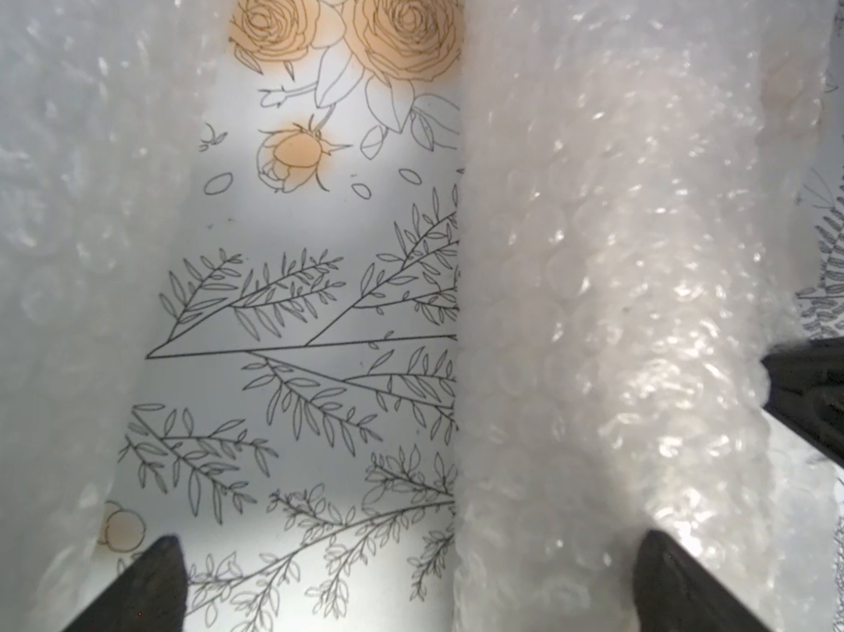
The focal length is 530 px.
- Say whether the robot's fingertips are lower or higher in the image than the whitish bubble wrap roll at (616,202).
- lower
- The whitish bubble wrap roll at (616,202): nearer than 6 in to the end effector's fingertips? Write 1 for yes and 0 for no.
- 1
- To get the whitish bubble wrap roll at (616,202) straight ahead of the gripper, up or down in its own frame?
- up
